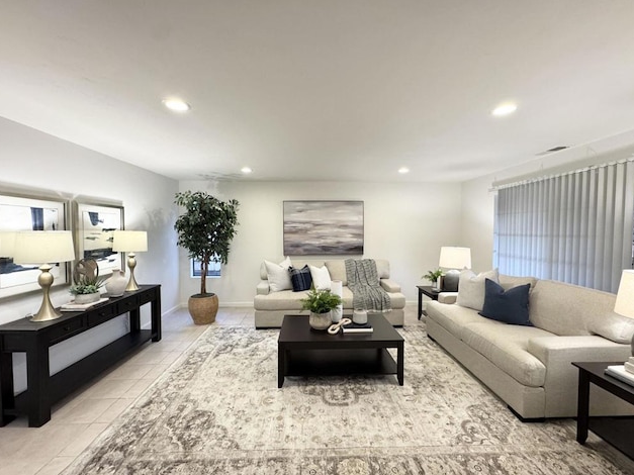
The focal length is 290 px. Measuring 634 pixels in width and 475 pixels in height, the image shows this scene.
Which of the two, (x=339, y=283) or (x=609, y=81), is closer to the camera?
(x=609, y=81)

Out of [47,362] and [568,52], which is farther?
[47,362]

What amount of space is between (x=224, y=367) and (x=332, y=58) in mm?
2915

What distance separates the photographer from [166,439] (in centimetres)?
194

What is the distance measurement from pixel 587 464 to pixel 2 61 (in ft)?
13.2

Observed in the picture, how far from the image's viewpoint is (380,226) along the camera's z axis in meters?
5.39

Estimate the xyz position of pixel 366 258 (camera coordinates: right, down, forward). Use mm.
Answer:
(931, 388, 5367)

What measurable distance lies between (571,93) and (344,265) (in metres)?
3.63

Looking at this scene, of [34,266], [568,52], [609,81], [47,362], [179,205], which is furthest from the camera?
[179,205]

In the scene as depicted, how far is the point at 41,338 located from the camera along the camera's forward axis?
207cm

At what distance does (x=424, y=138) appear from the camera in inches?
111

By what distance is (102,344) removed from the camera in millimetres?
3231

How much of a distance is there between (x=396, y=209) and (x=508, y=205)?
1.80 metres

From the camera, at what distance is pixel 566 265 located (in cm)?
312

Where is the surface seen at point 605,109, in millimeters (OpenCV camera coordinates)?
(2113, -939, 2102)

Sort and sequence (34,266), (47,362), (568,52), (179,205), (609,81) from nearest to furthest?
(568,52) → (609,81) → (47,362) → (34,266) → (179,205)

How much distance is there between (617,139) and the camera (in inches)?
105

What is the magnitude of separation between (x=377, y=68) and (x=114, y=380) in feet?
11.3

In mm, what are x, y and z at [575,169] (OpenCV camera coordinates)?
(2756, -728, 3048)

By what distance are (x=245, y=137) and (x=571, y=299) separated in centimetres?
336

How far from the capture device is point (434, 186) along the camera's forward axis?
5409 mm

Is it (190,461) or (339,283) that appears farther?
(339,283)

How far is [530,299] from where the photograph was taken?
2.96 metres
